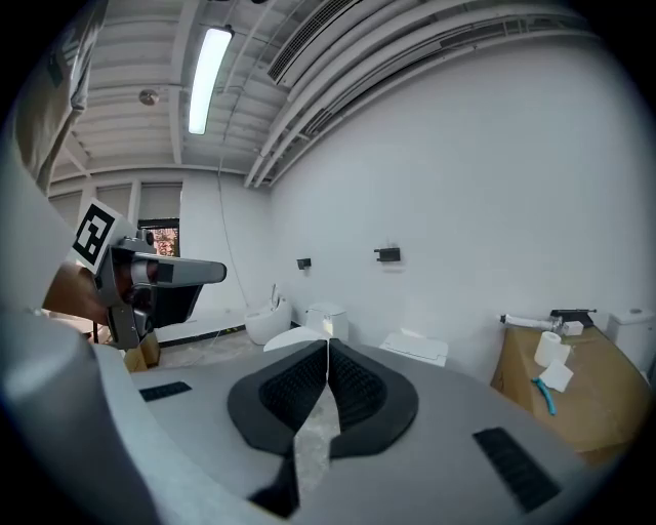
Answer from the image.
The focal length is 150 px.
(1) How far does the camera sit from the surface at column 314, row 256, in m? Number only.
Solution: 1.88
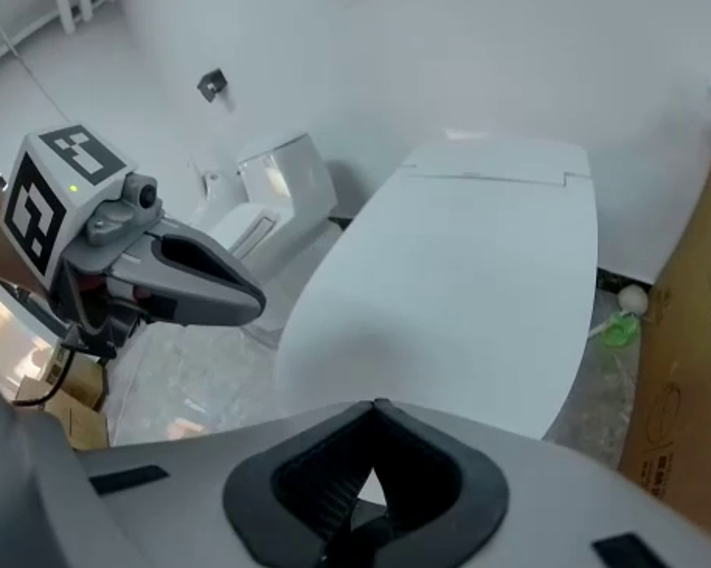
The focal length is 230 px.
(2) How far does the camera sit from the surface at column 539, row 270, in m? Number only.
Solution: 0.22
